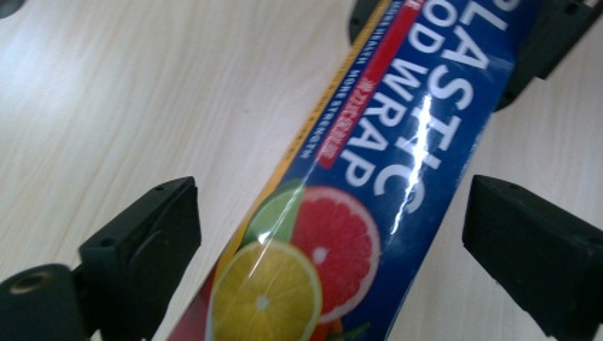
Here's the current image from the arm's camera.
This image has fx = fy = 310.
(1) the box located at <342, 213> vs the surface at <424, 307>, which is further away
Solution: I think the surface at <424, 307>.
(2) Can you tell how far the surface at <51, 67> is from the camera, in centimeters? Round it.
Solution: That's 24 cm.
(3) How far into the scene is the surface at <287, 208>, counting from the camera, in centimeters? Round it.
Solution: Around 8 cm.
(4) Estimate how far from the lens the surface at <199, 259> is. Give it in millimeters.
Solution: Estimated at 201 mm.
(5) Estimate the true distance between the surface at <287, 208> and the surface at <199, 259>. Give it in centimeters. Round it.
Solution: They're about 14 cm apart.
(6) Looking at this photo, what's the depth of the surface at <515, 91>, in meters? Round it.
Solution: Roughly 0.11 m.
